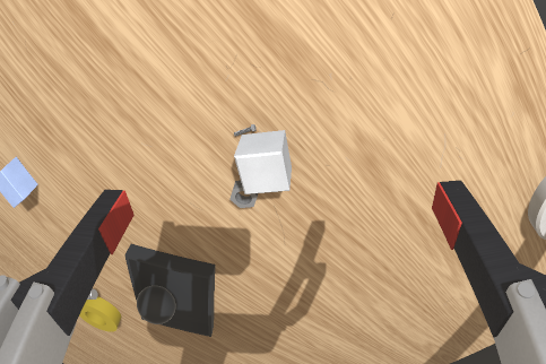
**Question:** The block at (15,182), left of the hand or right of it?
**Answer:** The answer is left.

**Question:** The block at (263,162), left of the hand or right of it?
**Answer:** The answer is left.

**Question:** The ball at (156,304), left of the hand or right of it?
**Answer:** The answer is left.

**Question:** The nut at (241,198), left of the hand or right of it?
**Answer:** The answer is left.

